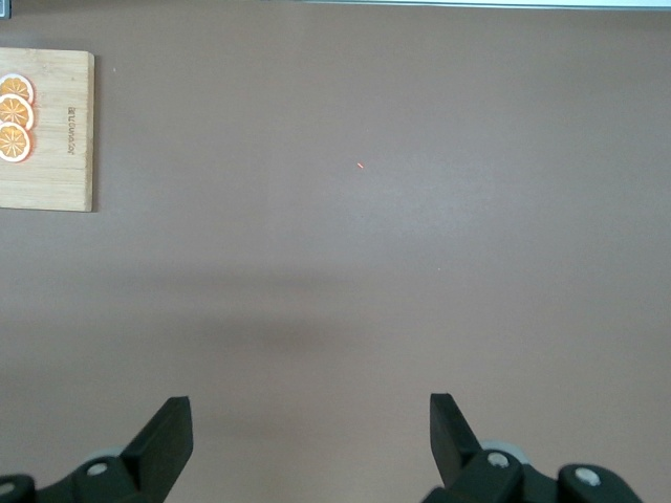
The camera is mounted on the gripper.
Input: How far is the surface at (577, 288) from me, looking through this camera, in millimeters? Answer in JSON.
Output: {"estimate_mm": 605}
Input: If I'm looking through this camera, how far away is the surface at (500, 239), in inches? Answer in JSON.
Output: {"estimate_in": 23.8}
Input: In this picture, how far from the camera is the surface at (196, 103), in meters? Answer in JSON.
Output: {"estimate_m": 0.610}
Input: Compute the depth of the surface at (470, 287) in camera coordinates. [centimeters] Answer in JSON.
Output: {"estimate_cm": 61.1}
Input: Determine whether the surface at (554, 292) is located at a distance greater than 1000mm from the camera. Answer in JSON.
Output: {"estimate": false}
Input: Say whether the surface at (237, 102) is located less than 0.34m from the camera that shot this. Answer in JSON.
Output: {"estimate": false}
